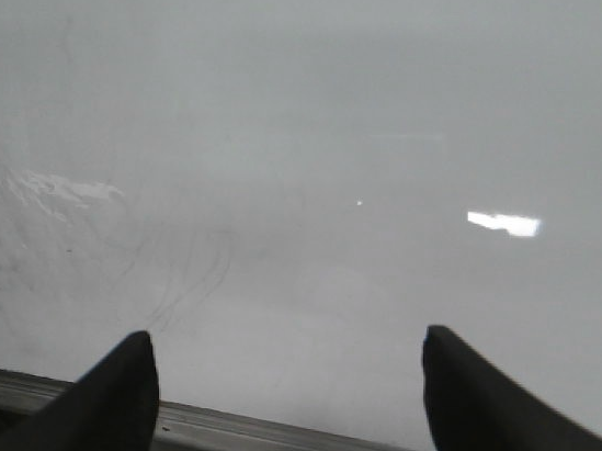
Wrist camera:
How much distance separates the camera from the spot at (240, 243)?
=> 25.1 cm
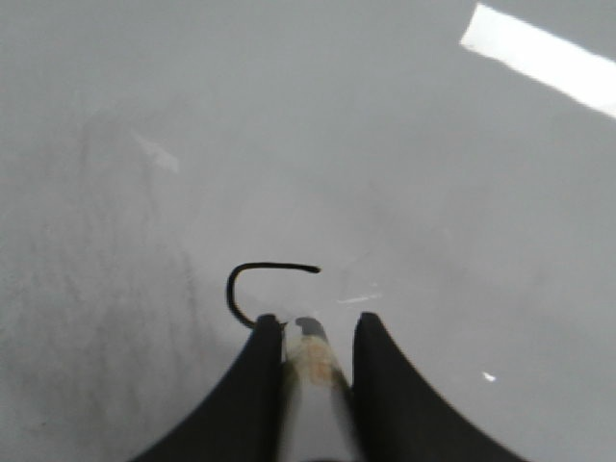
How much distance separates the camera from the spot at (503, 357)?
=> 17.7 cm
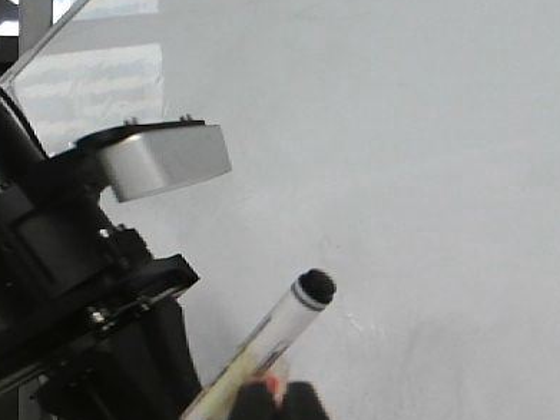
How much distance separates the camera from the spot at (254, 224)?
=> 50.3 cm
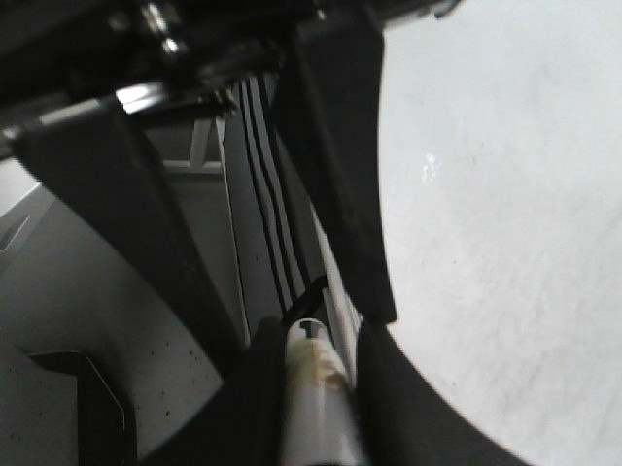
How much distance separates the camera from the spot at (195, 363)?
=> 111.5 cm
